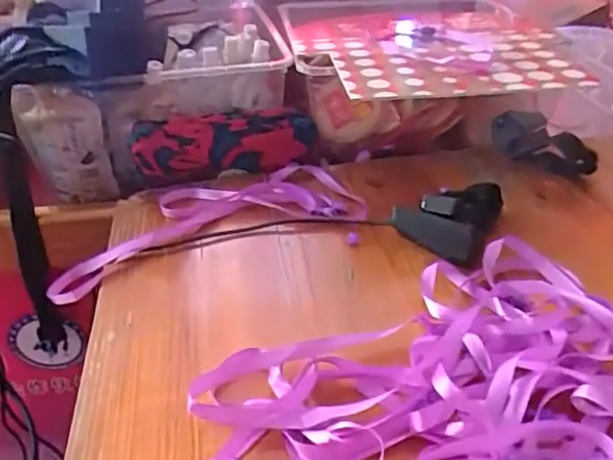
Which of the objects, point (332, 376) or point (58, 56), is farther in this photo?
point (58, 56)

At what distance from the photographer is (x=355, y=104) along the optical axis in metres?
0.592

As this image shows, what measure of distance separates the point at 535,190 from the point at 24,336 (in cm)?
59.1

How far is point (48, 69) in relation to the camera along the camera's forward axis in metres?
0.537

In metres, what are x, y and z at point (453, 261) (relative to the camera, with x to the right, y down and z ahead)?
(0.110, 0.023, 0.425)

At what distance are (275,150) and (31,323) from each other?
1.186ft

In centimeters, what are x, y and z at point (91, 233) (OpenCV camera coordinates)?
(-22.7, 0.4, 60.7)

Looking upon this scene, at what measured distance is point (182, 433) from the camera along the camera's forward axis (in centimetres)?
32.6

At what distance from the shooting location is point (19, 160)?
1.824 feet

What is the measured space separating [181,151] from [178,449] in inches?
12.14

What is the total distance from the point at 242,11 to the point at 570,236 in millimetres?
538

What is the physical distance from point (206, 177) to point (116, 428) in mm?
289

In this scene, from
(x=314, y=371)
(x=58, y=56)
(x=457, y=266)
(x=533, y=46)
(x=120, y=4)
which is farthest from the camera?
(x=120, y=4)

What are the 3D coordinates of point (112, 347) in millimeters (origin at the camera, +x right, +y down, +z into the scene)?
(-132, 80, 391)

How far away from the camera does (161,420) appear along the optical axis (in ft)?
1.096

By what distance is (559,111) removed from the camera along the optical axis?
0.740 m

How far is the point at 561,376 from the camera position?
319 millimetres

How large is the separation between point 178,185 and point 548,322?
0.359m

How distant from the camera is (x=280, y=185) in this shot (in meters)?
0.520

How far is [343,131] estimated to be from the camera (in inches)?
24.47

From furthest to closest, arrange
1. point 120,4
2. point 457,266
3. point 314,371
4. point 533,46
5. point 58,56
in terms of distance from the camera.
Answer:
point 120,4
point 533,46
point 58,56
point 457,266
point 314,371

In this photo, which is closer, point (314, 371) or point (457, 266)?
point (314, 371)
